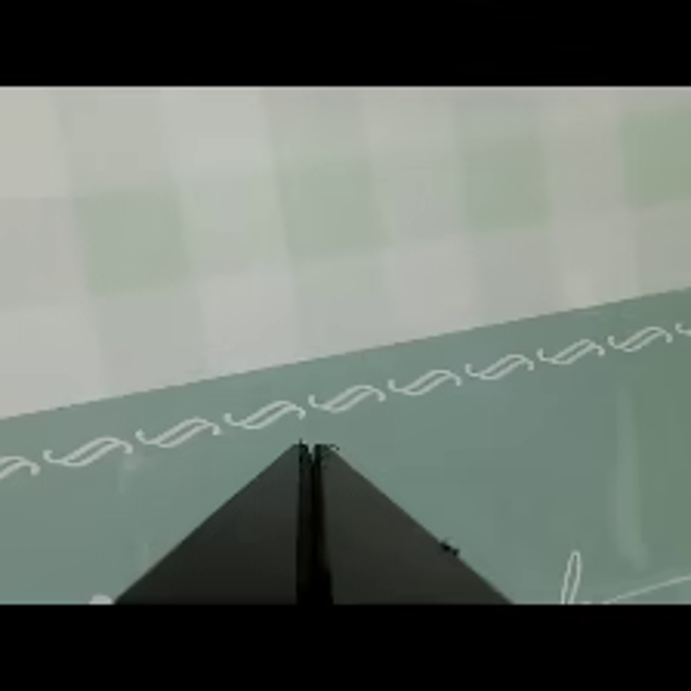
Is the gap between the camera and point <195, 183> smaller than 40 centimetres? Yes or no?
yes
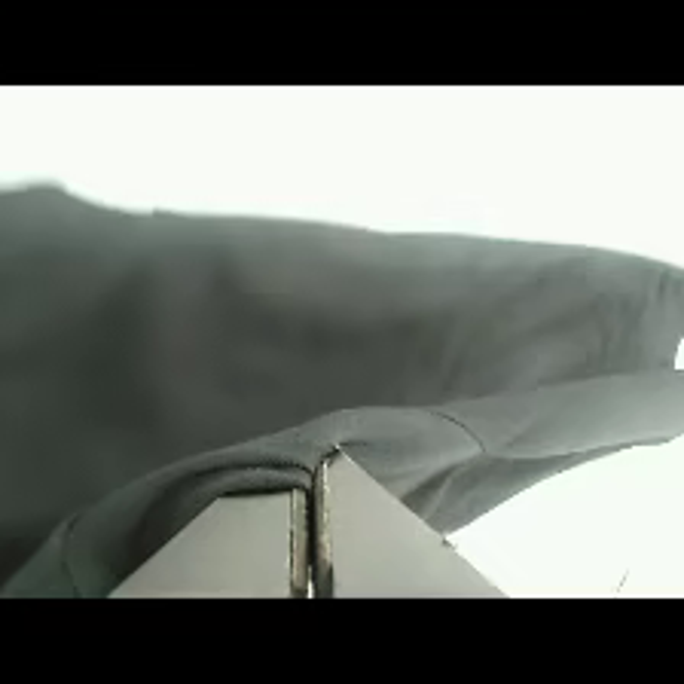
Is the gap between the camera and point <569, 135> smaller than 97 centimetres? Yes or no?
yes
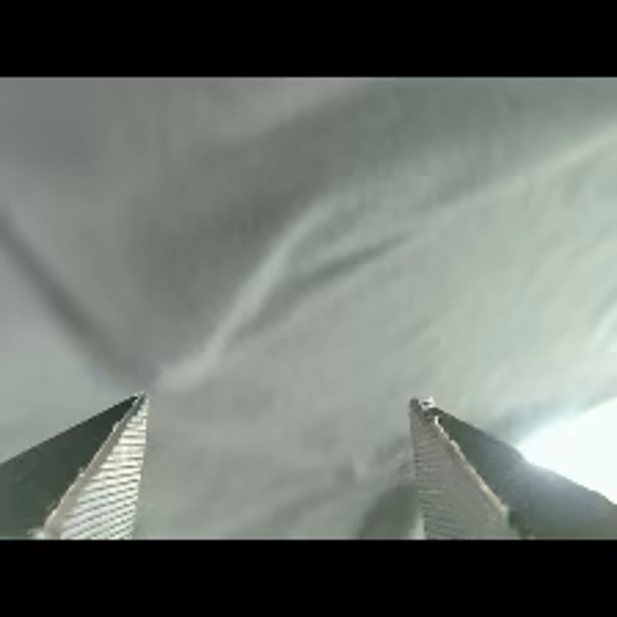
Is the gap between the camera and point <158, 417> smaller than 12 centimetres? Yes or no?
no
